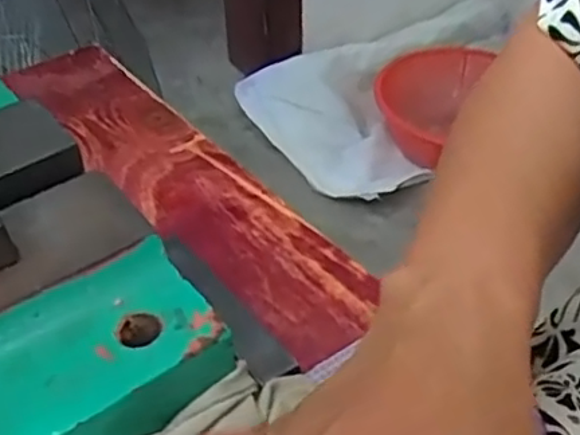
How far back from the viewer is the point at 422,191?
1.465m

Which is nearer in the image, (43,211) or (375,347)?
(375,347)

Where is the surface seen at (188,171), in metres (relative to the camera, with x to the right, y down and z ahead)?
(-0.054, -0.025, 0.403)

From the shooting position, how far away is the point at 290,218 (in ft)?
1.231

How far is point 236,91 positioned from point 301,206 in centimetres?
45.4

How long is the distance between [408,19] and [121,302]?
5.569ft

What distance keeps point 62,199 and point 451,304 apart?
5.76 inches

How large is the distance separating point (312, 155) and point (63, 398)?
1.299 m

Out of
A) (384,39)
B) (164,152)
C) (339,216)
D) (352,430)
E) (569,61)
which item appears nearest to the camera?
(352,430)

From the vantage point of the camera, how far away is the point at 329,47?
169.9 centimetres

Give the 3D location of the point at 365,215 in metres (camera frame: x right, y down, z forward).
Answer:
(0.143, -0.004, 1.410)

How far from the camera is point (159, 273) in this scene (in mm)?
267

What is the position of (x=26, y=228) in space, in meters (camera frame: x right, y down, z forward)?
(-0.094, 0.004, 0.267)

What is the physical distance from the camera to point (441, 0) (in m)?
1.899

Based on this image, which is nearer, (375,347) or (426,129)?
(375,347)

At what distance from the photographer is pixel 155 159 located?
0.402m

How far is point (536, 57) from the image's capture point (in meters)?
0.333

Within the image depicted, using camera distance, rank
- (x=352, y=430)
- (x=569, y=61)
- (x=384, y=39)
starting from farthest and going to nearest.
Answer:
(x=384, y=39), (x=569, y=61), (x=352, y=430)

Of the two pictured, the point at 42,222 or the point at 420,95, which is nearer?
the point at 42,222

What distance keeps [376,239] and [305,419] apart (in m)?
1.215

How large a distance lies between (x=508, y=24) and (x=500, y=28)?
45 millimetres

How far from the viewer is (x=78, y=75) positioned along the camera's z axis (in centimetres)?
46.6

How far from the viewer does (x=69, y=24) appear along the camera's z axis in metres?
1.143
